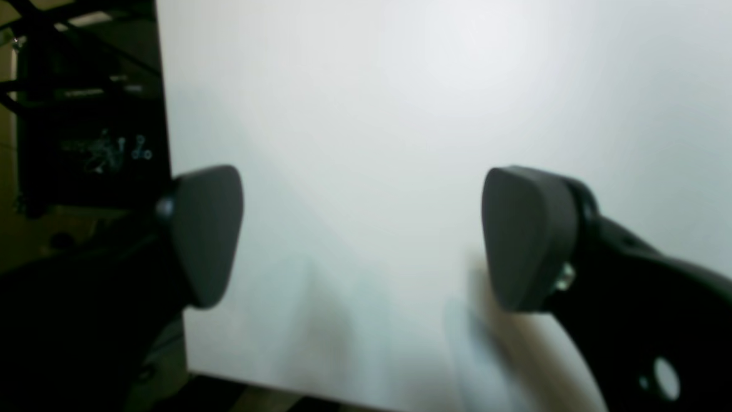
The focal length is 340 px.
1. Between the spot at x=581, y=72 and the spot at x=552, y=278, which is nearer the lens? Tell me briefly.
Should be the spot at x=552, y=278.
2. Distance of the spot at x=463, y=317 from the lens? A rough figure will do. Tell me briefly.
21 centimetres.
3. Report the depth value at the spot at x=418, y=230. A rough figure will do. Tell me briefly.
Its depth is about 22 centimetres.
